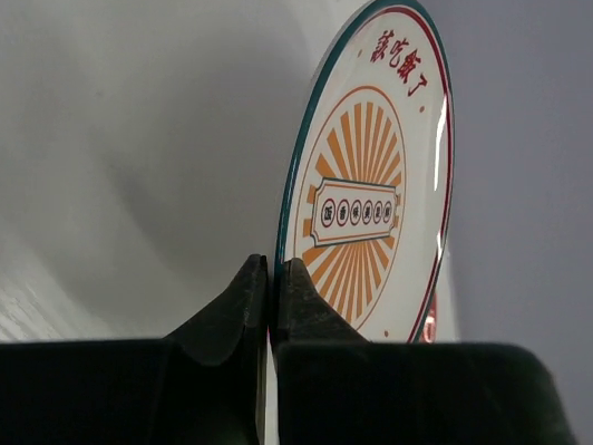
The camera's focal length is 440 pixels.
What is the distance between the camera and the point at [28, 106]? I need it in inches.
Depth: 6.1 inches.
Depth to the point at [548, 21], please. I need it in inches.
16.0 inches from the camera.
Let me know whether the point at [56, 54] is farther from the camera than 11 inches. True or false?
False
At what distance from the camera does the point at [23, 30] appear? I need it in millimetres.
151 millimetres or so.
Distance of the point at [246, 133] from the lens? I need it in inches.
I'd estimate 10.0 inches.
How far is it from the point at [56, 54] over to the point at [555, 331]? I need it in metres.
Roughly 0.726 metres in a straight line.
